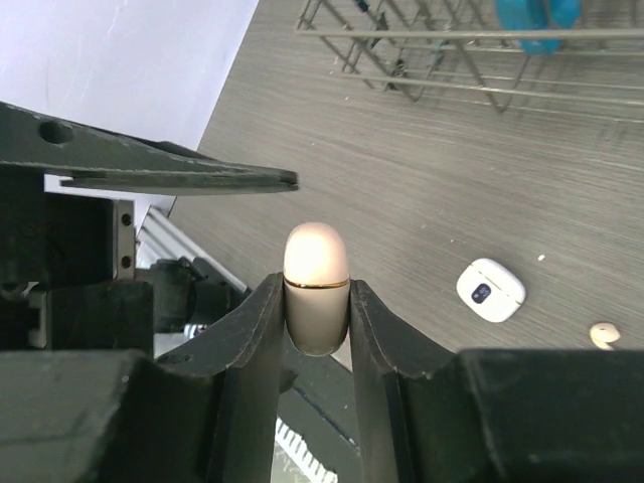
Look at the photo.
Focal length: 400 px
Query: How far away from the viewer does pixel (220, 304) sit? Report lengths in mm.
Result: 532
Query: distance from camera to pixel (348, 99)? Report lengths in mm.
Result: 503
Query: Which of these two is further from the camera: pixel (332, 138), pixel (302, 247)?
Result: pixel (332, 138)
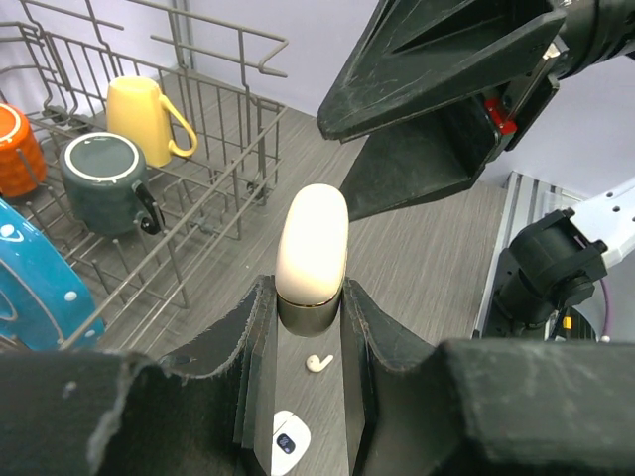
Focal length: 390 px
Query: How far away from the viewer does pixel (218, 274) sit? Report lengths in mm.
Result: 491
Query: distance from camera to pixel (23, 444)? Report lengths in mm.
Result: 29
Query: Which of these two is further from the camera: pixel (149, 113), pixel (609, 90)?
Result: pixel (609, 90)
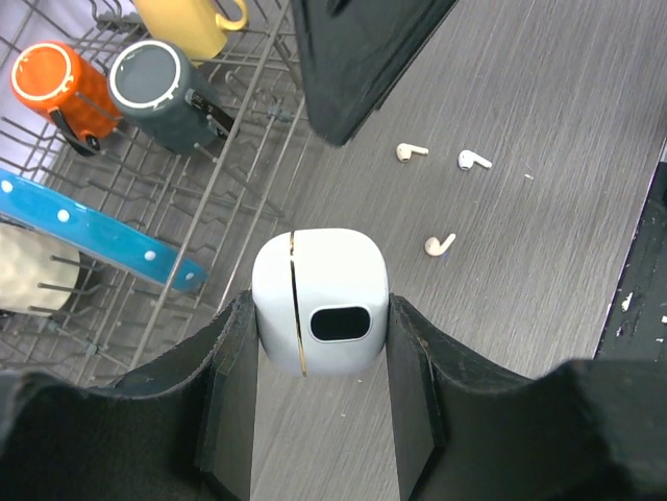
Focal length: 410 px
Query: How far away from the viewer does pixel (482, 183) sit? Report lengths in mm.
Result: 397
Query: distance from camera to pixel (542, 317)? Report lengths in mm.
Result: 350
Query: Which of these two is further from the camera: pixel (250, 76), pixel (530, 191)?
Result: pixel (250, 76)
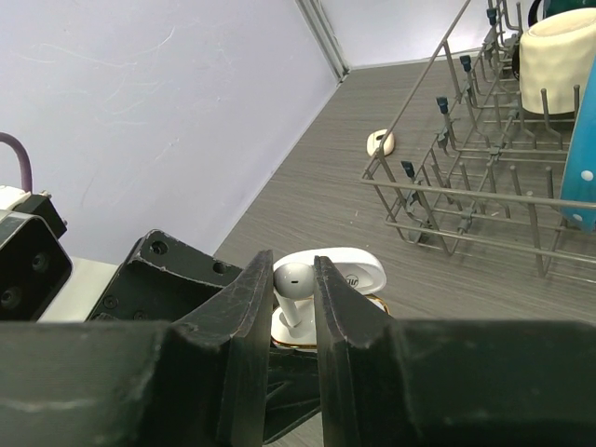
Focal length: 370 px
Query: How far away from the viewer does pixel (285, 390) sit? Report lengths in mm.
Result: 165
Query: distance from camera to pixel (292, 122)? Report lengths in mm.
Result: 839
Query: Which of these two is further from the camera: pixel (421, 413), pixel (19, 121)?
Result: pixel (19, 121)
